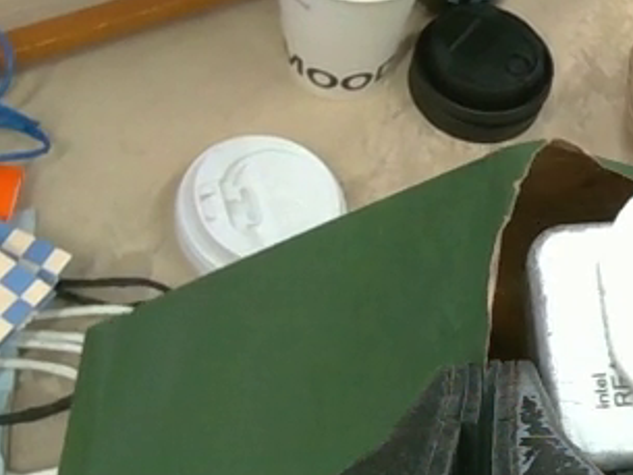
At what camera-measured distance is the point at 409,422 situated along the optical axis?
0.114m

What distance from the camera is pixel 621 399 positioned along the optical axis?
0.129 meters

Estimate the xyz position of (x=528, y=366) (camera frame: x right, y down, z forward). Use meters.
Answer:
(0.033, 0.020, 0.136)

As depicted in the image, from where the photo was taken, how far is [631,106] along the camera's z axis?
0.511 meters

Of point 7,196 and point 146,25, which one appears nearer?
point 7,196

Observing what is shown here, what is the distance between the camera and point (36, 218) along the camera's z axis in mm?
514

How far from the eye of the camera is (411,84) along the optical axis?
557 millimetres

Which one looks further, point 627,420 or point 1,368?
point 1,368

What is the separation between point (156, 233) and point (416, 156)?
0.507 feet

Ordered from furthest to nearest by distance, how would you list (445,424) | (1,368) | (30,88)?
(30,88) > (1,368) > (445,424)

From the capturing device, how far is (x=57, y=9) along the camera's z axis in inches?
22.27

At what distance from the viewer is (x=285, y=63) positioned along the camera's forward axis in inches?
22.45

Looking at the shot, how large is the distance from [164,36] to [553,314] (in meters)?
0.473

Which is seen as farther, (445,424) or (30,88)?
(30,88)

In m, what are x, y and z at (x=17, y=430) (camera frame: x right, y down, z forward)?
(-0.135, 0.091, 0.463)

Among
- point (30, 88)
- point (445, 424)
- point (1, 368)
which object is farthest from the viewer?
point (30, 88)

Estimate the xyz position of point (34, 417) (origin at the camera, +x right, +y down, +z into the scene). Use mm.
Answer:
(-121, 80, 436)

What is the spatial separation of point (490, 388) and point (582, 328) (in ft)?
0.065

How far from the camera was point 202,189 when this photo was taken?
486 millimetres

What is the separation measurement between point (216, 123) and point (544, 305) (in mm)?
426

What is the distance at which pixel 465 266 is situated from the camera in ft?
0.515

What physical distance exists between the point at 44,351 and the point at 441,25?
28.6 centimetres
